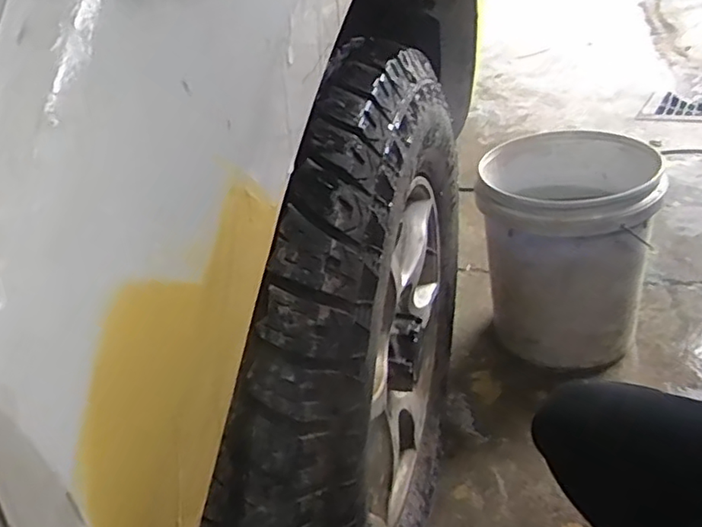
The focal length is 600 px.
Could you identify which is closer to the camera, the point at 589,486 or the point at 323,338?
the point at 323,338

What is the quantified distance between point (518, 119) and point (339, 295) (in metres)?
2.031

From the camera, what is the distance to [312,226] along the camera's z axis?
0.436m

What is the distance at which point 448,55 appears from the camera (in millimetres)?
926

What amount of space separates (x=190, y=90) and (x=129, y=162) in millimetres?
36

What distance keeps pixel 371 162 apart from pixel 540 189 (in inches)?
33.48

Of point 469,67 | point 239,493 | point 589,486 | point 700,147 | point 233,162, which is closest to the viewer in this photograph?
point 233,162

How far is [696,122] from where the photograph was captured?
79.58 inches

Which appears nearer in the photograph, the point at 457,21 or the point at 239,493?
the point at 239,493

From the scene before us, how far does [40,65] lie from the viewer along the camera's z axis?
0.200 metres

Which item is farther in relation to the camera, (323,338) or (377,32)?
(377,32)

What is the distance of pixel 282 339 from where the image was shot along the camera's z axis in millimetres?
414

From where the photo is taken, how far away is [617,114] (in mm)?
2261

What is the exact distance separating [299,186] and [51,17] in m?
0.251

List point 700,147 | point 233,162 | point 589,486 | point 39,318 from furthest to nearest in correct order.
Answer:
point 700,147 > point 589,486 > point 233,162 > point 39,318

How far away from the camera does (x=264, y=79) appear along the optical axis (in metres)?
0.254

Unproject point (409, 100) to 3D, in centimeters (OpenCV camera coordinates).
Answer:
(5.5, -15.5, 56.9)

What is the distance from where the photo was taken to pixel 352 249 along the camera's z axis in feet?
1.471

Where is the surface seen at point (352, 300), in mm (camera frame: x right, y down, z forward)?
(1, 28, 448)

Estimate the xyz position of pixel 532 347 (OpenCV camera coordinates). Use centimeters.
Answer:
(34.7, 16.1, 114.3)

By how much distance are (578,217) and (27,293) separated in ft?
2.908

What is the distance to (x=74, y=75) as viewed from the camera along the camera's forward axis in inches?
7.92

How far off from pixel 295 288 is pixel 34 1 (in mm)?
253
